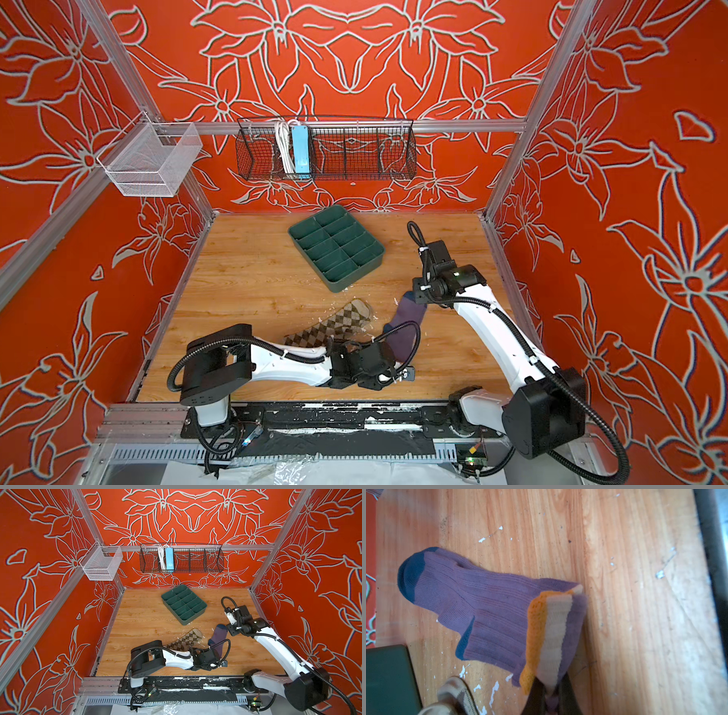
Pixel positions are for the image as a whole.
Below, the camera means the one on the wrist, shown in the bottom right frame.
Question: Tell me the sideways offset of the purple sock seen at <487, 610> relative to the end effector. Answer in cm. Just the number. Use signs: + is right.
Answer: -6.3

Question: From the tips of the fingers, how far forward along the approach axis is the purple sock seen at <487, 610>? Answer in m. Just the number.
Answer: 0.053

